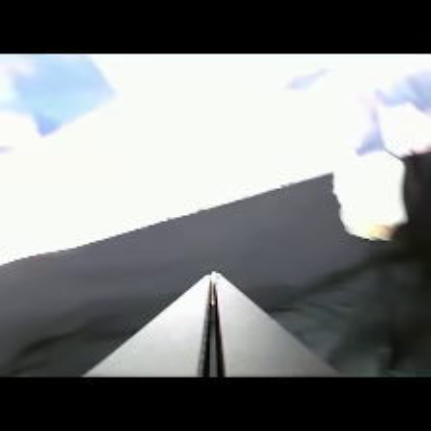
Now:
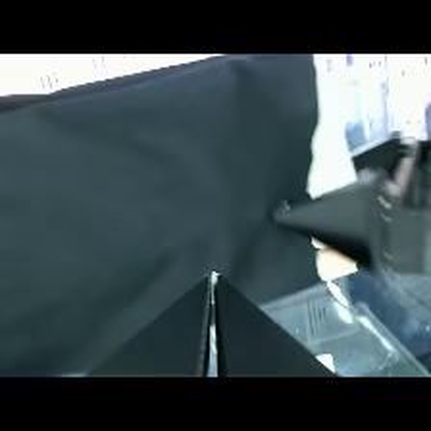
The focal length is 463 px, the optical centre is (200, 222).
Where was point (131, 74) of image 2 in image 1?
[117, 236]
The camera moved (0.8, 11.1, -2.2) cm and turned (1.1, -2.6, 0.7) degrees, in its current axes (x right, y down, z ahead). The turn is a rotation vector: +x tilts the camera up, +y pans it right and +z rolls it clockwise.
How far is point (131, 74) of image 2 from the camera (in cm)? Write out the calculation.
In image 1: (117, 236)
Lens distortion: small
Without the rotation = (117, 236) rotated by (-1.1, 2.6, -0.7) degrees = (139, 246)
Disparity in y = 246 - 74 = 172 px
Pixels from centre = 246 - 222 = 24 px
Depth = (focal length · move down - pixels from centre · move ahead) / disparity = (463 · 11.1 - 24 · (-2.2)) / 172 = (5139.3 - (-52.8)) / 172 = 5192.1 / 172 = 30.2 cm
